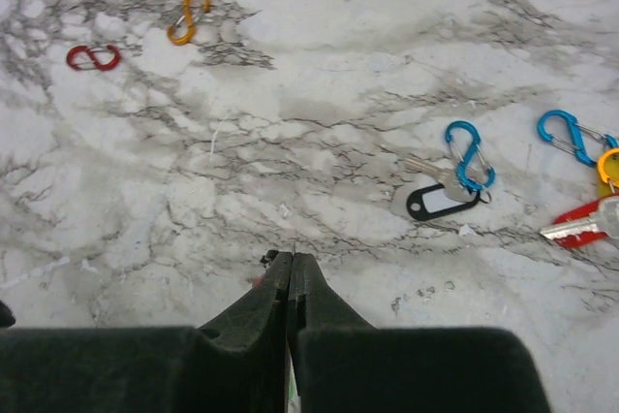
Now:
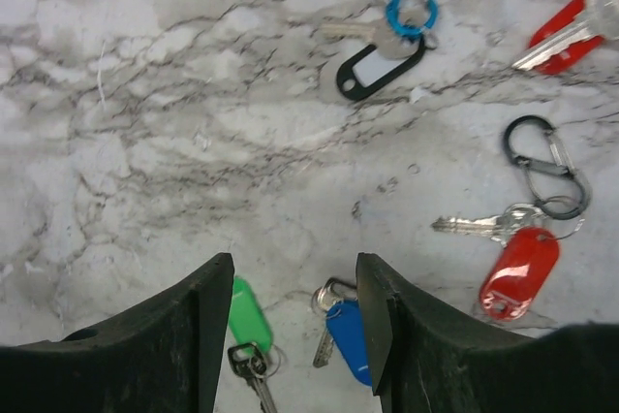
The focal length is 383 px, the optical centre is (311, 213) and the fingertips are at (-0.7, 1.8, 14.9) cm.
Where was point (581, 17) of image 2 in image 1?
[593, 216]
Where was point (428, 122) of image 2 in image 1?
[469, 253]
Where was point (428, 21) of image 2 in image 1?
[487, 183]
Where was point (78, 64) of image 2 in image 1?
[202, 119]
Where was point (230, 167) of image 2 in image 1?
[301, 237]
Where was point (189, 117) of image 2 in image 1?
[279, 189]
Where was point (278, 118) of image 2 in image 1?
[353, 213]
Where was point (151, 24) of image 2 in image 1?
[273, 112]
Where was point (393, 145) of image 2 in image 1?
[438, 263]
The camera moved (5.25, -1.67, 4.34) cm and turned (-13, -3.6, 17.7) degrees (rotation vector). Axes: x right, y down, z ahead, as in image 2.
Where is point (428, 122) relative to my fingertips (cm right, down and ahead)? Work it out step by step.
Same point in image 1: (469, 253)
Lens distortion: small
Without the rotation = (469, 253) rotated by (13, 3.6, -17.7) degrees = (492, 111)
Disparity in x = 492 - 428 = 64 px
Pixels from centre = 492 - 311 = 181 px
Depth = (focal length * move right - pixels from centre * move ahead) / disparity = (383 * 5.25 - 181 * 4.34) / 64 = (2010.75 - 785.54) / 64 = 1225.21 / 64 = 19.1 cm
Right of the camera = (x - centre x) * depth / focal length = (428 - 311) * 19.1 / 383 = 5.8 cm
Down from the camera = (y - centre y) * depth / focal length = (122 - 213) * 19.1 / 383 = -4.5 cm
Offset = (right, down, depth) - fingertips = (5.8, -4.5, 19.1) - (-0.7, 1.8, 14.9) = (6.5, -6.3, 4.2) cm
Would the fingertips close on that exact spot? no
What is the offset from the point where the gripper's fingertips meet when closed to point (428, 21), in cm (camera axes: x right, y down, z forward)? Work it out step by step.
Same point in image 1: (487, 183)
Lens distortion: small
Without the rotation = (487, 183) rotated by (13, 3.6, -17.7) degrees = (496, 29)
Disparity in x = 496 - 428 = 68 px
Pixels from centre = 496 - 311 = 185 px
Depth = (focal length * move right - pixels from centre * move ahead) / disparity = (383 * 5.25 - 185 * 4.34) / 68 = (2010.75 - 802.9) / 68 = 1207.85 / 68 = 17.8 cm
Right of the camera = (x - centre x) * depth / focal length = (428 - 311) * 17.8 / 383 = 5.4 cm
Down from the camera = (y - centre y) * depth / focal length = (21 - 213) * 17.8 / 383 = -8.9 cm
Offset = (right, down, depth) - fingertips = (5.4, -8.9, 17.8) - (-0.7, 1.8, 14.9) = (6.1, -10.7, 2.9) cm
Would the fingertips close on that exact spot? no
